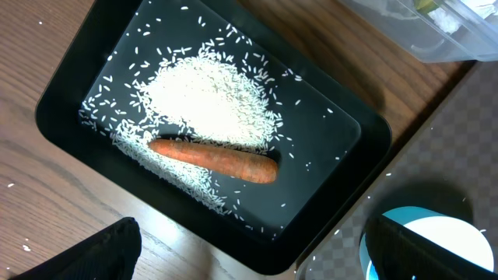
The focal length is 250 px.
Please find the distance between the black tray at (319, 191) and the gripper's fingertips. Answer in centimeters. Number only.
=> 18.9
Estimate how far the carrot stick at (251, 167) sits to the left or right of the gripper tips. Answer in centimeters.
=> 0.1 right
what depth is the carrot stick at (251, 167) at
Answer in centimeters. Number only.
=> 24.1
